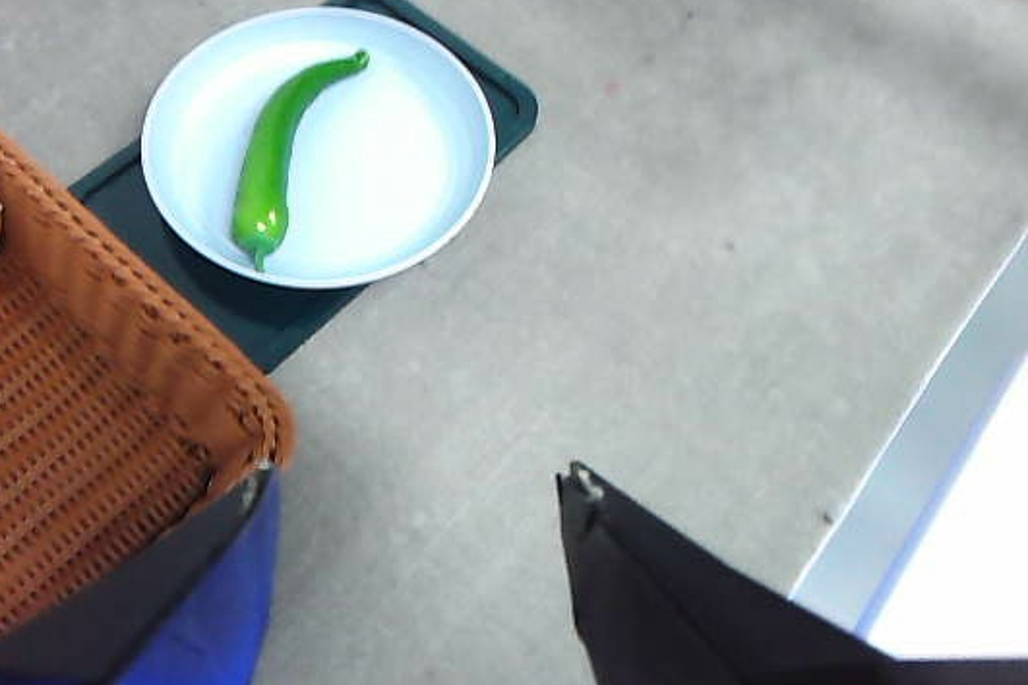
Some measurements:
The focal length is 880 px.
Which side of the image, right or left, is nearer to the pepper at pixel <260, 213>?
A. right B. left
Answer: B. left
To tow the brown wicker basket at pixel <35, 411> toward the nearer side edge of the picture, do you pull it right?
A. no B. yes
Answer: A. no
